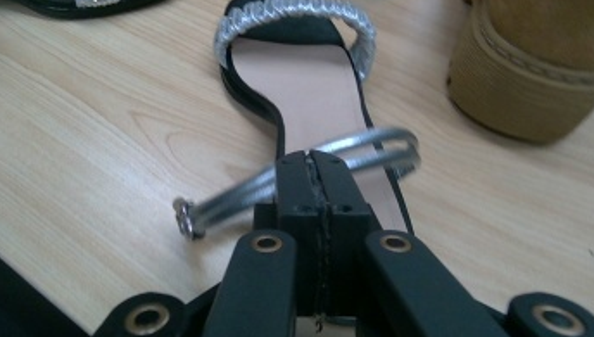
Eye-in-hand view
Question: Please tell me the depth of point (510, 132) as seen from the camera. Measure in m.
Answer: 0.233 metres

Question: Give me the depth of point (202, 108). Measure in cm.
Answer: 23.2 centimetres

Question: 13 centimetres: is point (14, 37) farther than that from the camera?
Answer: Yes

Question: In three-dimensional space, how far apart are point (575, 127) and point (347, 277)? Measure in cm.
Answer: 22.0 centimetres

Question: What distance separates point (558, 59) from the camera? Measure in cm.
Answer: 20.4 centimetres

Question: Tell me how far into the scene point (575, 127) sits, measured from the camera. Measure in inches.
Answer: 9.0 inches

